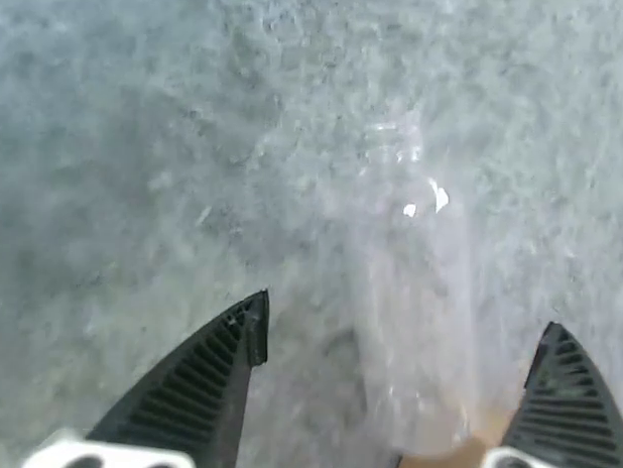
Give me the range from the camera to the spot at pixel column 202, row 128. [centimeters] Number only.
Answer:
15.7
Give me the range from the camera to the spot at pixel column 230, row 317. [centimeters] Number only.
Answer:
12.0
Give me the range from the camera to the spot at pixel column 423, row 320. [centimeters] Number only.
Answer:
19.7
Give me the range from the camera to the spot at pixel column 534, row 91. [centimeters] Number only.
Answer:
19.9
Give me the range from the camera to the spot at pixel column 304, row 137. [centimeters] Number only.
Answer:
16.9
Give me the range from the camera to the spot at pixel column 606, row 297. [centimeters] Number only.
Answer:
23.0
